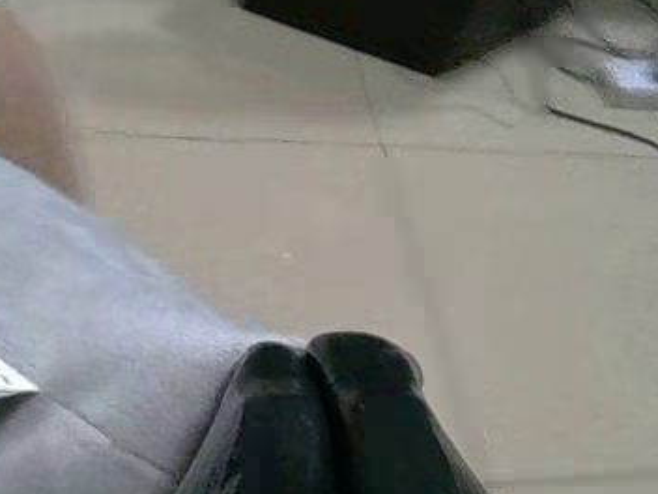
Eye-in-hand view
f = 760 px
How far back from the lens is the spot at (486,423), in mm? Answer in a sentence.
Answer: The spot at (486,423) has a depth from the camera of 959 millimetres.
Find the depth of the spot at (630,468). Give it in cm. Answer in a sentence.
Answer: The range from the camera to the spot at (630,468) is 97.6 centimetres.
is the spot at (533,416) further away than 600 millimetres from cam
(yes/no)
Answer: Yes
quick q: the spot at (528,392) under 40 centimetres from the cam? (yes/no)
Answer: No
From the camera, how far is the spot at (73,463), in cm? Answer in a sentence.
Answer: The spot at (73,463) is at a depth of 9.8 centimetres.
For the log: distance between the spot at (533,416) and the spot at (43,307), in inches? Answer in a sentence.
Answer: The straight-line distance between the spot at (533,416) and the spot at (43,307) is 37.0 inches.
